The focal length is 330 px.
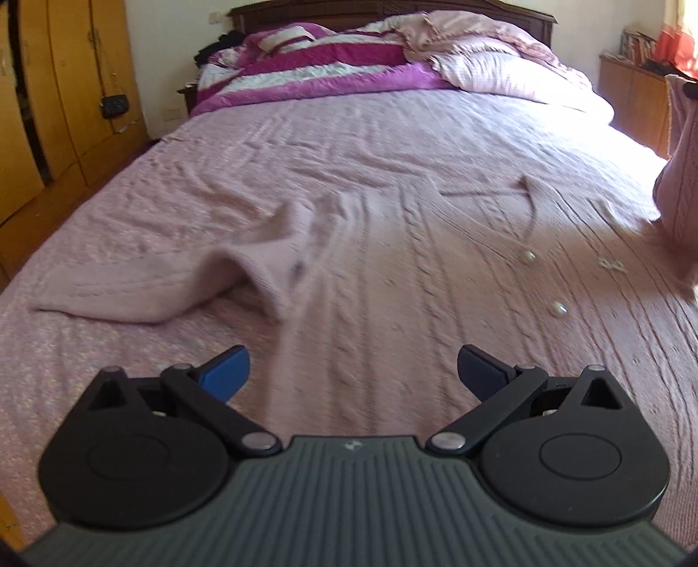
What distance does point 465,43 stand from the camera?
3.318 ft

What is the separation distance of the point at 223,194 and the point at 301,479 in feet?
1.51

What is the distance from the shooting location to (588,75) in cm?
160.8

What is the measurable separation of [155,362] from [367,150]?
1.541ft

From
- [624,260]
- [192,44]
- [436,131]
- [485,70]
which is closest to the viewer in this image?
[624,260]

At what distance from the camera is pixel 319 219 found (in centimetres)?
35.8

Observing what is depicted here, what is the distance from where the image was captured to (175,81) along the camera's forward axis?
6.080 feet

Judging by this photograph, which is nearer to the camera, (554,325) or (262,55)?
(554,325)

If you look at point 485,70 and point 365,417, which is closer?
point 365,417

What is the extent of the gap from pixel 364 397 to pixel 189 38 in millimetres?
2528

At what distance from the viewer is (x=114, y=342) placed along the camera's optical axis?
0.24 m

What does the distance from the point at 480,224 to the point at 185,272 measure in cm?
32.2

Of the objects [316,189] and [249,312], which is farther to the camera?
[316,189]

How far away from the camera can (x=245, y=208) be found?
404 millimetres

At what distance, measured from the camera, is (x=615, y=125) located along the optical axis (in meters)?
1.53

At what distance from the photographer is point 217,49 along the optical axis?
1575mm

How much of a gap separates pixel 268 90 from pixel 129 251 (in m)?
1.02

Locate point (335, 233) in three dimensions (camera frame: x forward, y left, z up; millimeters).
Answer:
(335, 19, 36)

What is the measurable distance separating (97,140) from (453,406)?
2449 mm

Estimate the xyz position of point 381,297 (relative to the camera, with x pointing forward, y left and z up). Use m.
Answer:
(0.263, -0.023, -0.024)

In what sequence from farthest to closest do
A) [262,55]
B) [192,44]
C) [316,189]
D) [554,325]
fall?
[192,44], [262,55], [316,189], [554,325]

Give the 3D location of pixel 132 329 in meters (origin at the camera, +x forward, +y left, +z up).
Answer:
(0.248, 0.205, -0.058)

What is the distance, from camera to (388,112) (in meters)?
0.79
